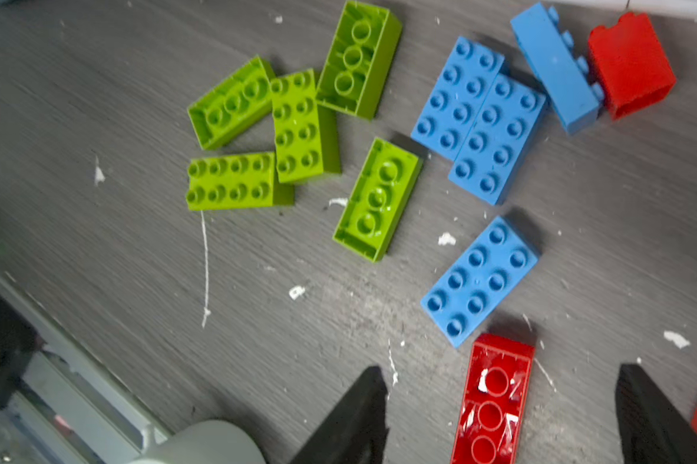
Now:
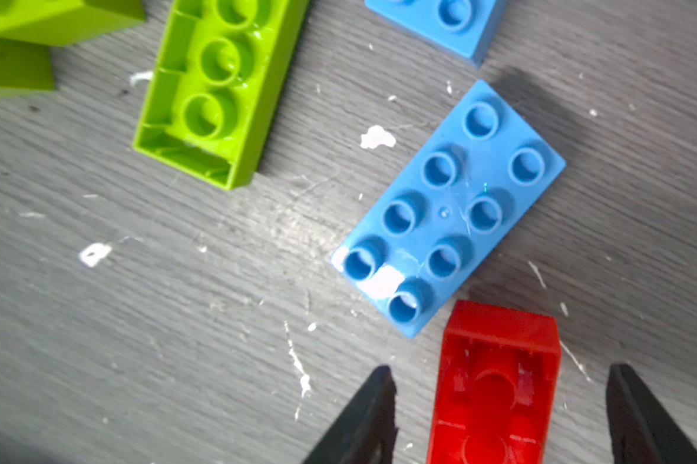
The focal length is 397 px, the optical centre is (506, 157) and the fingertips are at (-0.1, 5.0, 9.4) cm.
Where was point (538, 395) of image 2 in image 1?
[520, 386]
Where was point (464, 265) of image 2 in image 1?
[484, 309]
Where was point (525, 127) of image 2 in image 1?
[518, 240]
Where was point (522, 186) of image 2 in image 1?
[514, 270]
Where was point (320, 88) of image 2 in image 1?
[421, 212]
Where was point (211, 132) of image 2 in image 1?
[368, 232]
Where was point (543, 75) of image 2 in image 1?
[534, 211]
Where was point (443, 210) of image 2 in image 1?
[476, 279]
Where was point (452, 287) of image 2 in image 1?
[478, 320]
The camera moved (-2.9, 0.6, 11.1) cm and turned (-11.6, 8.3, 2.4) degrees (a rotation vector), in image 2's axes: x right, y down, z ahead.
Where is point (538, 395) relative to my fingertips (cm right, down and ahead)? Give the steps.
Match in image 1: (520, 386)
Lens distortion: small, but non-square pixels can throw off triangulation
Estimated depth ≈ 11.1 cm
Right of the camera ≈ 0.9 cm
Down from the camera ≈ 6.2 cm
From the fingertips = (right, down, depth) - fingertips = (0.9, 6.2, 11.1) - (-0.1, 5.0, 9.4) = (1.0, 1.2, 1.7) cm
Would the fingertips close on that exact spot? no
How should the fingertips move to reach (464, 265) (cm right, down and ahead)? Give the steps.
Match in image 1: (484, 309)
Lens distortion: small, but non-square pixels can throw off triangulation
Estimated depth ≈ 10.6 cm
Right of the camera ≈ -1.1 cm
Down from the camera ≈ 2.7 cm
From the fingertips = (right, down, depth) - fingertips = (-1.1, 2.7, 10.6) - (-0.1, 5.0, 9.4) = (-1.0, -2.3, 1.2) cm
Would the fingertips close on that exact spot? no
